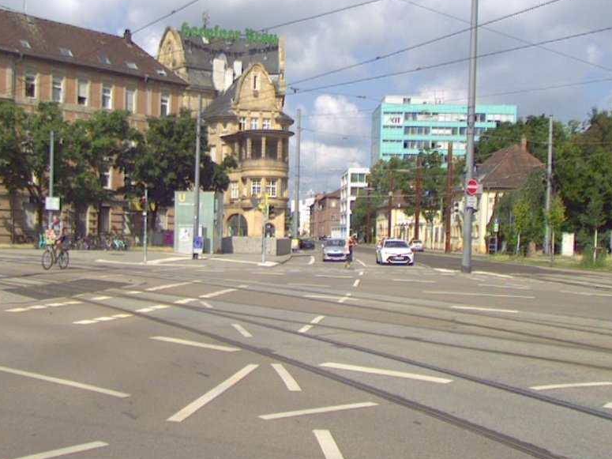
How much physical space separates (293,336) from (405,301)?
24.2ft

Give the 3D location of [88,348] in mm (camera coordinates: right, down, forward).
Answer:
(-2750, 1436, 9608)

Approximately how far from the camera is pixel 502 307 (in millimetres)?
17418

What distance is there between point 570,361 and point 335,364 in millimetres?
3066

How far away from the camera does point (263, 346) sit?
10.6m

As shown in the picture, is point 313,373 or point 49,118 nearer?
point 313,373

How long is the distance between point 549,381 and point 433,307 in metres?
8.22

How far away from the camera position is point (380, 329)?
1311 cm

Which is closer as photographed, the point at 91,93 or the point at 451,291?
the point at 451,291

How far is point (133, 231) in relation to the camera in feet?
238

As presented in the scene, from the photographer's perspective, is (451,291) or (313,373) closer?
(313,373)

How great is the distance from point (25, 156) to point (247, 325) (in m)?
45.8

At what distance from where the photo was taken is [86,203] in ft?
224

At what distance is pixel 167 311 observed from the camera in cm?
1457

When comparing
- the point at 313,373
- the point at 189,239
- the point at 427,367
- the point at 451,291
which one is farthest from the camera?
the point at 189,239

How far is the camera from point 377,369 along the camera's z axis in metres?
9.05

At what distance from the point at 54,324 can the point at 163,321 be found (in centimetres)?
197

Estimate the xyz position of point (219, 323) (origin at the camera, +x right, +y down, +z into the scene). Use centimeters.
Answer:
(-144, 150, 1284)

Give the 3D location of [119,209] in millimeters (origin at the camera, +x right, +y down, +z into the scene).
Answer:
(-17313, -1804, 71153)

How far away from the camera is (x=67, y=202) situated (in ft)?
200

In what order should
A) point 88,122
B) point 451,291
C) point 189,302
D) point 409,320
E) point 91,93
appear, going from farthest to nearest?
point 91,93, point 88,122, point 451,291, point 189,302, point 409,320

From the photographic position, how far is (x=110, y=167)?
70.6 metres

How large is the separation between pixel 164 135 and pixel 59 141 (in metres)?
12.0
